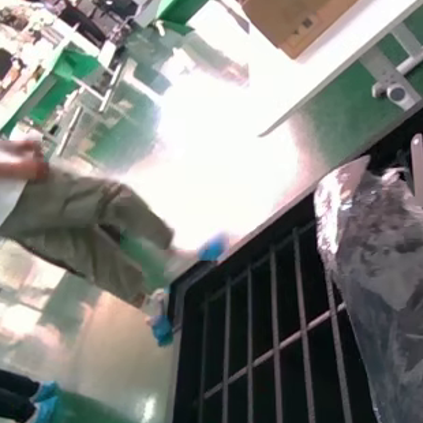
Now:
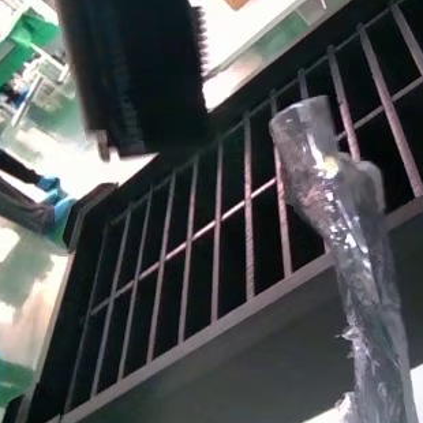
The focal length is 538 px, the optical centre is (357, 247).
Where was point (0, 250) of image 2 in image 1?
[52, 277]
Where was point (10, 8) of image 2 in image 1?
[52, 44]
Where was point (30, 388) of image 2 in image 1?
out of view
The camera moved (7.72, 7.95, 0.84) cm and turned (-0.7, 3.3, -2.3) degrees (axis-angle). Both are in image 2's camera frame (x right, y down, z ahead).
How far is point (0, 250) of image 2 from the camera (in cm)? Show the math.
In image 1: (52, 277)
Lens distortion: too large to triangulate
Depth by eye ≈ 379.5 cm
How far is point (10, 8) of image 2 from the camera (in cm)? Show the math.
In image 1: (52, 44)
Lens distortion: too large to triangulate
Depth by eye ≈ 590.0 cm
